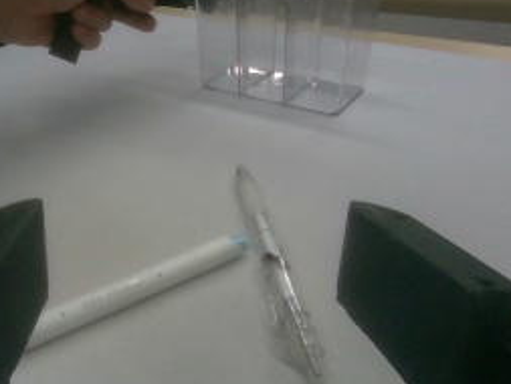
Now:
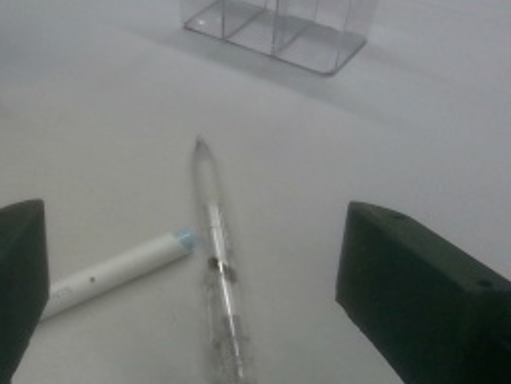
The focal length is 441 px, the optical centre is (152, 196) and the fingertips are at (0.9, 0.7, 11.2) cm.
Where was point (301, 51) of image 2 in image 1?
[308, 99]
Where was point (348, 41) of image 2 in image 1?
[347, 91]
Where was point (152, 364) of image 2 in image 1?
[221, 343]
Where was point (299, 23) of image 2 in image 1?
[304, 80]
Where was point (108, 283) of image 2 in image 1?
[174, 278]
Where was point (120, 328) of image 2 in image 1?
[188, 316]
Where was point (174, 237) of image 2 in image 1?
[230, 239]
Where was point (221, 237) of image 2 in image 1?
[272, 237]
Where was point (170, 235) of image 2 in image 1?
[226, 237]
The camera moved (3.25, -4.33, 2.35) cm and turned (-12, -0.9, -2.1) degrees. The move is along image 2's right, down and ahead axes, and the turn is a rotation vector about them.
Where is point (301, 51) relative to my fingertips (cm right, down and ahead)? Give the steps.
Match in image 1: (308, 99)
Lens distortion: small
Without the rotation = (308, 99) rotated by (12, 0.9, 2.1) degrees = (333, 2)
Shift in y = 2 - 51 = -49 px
Pixels from centre = 2 - 196 = -194 px
Depth = (focal length · move down - pixels from centre · move ahead) / shift = (441 · (-4.33) - (-194) · 2.35) / (-49) = (-1909.53 - (-455.9)) / (-49) = -1453.63 / (-49) = 29.7 cm
Right of the camera = (x - centre x) · depth / focal length = (301 - 152) · 29.7 / 441 = 10.0 cm
Down from the camera = (y - centre y) · depth / focal length = (51 - 196) · 29.7 / 441 = -9.8 cm
Offset = (right, down, depth) - fingertips = (10.0, -9.8, 29.7) - (0.9, 0.7, 11.2) = (9.1, -10.5, 18.5) cm
Between the fingers? no
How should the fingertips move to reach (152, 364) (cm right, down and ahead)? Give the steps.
Match in image 1: (221, 343)
Lens distortion: small
Without the rotation = (221, 343) rotated by (12, 0.9, 2.1) degrees = (221, 248)
Shift in y = 248 - 364 = -116 px
Pixels from centre = 248 - 196 = 52 px
Depth = (focal length · move down - pixels from centre · move ahead) / shift = (441 · (-4.33) - 52 · 2.35) / (-116) = (-1909.53 - 122.2) / (-116) = -2031.73 / (-116) = 17.5 cm
Right of the camera = (x - centre x) · depth / focal length = (152 - 152) · 17.5 / 441 = 0.0 cm
Down from the camera = (y - centre y) · depth / focal length = (364 - 196) · 17.5 / 441 = 6.7 cm
Offset = (right, down, depth) - fingertips = (0.0, 6.7, 17.5) - (0.9, 0.7, 11.2) = (-0.9, 6.0, 6.3) cm
Between the fingers? no
